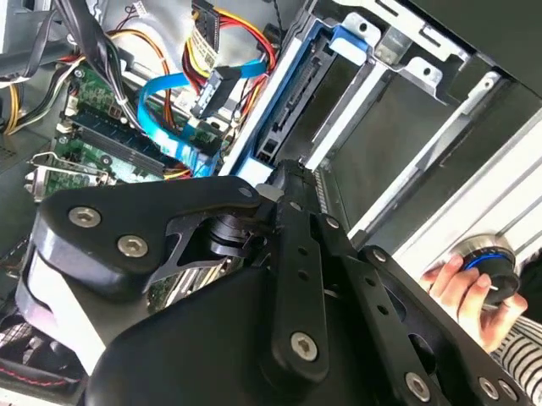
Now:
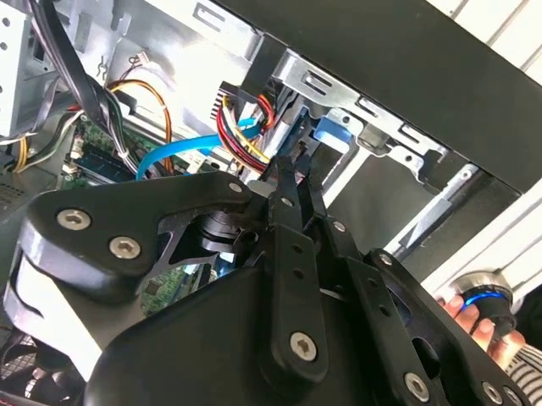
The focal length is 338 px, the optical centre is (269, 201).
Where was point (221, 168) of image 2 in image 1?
[221, 128]
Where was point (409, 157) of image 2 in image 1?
[427, 70]
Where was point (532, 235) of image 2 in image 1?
[534, 195]
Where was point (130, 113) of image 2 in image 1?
[127, 69]
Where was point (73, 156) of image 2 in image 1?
[67, 113]
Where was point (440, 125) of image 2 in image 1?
[465, 21]
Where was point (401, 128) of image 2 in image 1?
[422, 30]
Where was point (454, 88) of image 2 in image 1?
out of view
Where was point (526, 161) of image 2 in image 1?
out of view
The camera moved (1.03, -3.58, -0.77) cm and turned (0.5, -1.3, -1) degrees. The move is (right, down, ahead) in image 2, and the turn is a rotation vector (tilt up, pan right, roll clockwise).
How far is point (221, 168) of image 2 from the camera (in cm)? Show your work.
Match in image 1: (221, 128)
Lens distortion: small
Without the rotation = (221, 128) rotated by (-0.5, 1.3, 1) degrees = (230, 131)
Parallax in y = 131 - 168 = -37 px
Pixels from centre = 131 - 201 = -70 px
Depth = (focal length * move down - pixels from centre * move ahead) / parallax = (338 * (-3.58) - (-70) * (-0.77)) / (-37) = (-1210.04 - 53.9) / (-37) = -1263.94 / (-37) = 34.2 cm
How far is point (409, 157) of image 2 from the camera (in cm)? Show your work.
Match in image 1: (427, 70)
Lens distortion: small
Without the rotation = (427, 70) rotated by (-0.5, 1.3, 1) degrees = (438, 75)
Parallax in y = 75 - 157 = -82 px
Pixels from centre = 75 - 201 = -126 px
Depth = (focal length * move down - pixels from centre * move ahead) / parallax = (338 * (-3.58) - (-126) * (-0.77)) / (-82) = (-1210.04 - 97.02) / (-82) = -1307.06 / (-82) = 15.9 cm
